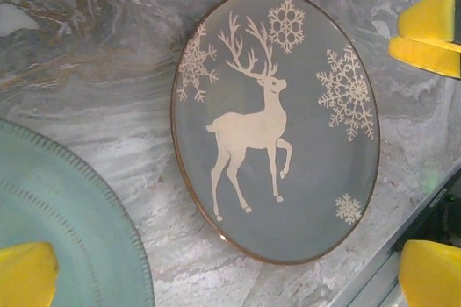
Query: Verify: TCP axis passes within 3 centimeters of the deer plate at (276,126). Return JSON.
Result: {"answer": false}
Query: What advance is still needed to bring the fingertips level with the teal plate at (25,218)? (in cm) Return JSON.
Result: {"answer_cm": 7.4}
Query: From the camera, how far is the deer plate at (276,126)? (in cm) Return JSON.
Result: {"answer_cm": 28.6}
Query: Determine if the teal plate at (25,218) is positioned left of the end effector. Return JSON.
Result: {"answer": true}
